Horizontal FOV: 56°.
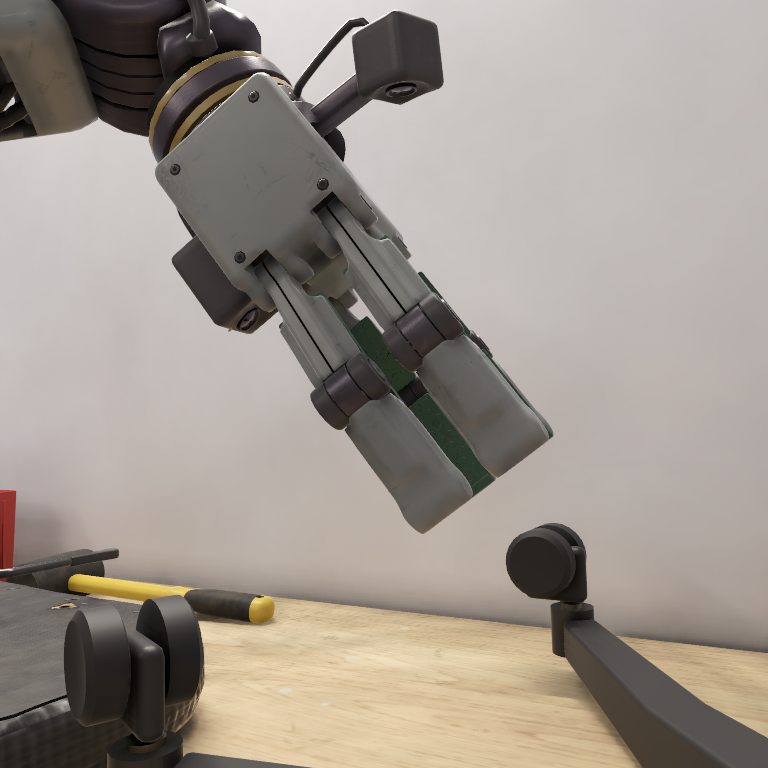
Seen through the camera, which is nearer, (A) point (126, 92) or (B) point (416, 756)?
(A) point (126, 92)

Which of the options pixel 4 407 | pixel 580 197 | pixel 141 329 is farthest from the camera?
pixel 4 407

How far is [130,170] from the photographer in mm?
1018

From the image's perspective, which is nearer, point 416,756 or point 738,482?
point 416,756

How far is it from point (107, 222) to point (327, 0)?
44.0cm

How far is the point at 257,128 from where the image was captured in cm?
25.0

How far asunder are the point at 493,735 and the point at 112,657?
25.5 centimetres

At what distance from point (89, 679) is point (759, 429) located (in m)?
0.55

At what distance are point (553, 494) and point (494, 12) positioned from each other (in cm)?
50.0

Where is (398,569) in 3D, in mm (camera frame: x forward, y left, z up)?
(777, -16, -201)

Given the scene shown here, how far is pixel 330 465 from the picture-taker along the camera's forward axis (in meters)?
0.83

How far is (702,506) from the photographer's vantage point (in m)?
0.63

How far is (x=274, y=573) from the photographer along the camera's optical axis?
0.86m

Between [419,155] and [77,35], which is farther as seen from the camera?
[419,155]

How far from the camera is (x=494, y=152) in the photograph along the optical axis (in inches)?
29.21

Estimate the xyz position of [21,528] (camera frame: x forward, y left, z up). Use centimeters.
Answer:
(110.7, 55.9, -22.3)

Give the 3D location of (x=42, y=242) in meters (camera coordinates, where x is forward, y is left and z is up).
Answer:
(1.111, 0.529, 0.219)

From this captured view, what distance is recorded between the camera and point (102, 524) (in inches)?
39.99

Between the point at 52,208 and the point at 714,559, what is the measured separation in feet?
3.35

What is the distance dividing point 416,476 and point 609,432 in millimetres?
491

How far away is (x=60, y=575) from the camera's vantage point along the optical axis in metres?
0.82

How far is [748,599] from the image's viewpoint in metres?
0.61

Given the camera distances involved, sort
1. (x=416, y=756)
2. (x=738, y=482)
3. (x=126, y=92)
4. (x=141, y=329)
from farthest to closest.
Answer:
(x=141, y=329) → (x=738, y=482) → (x=416, y=756) → (x=126, y=92)
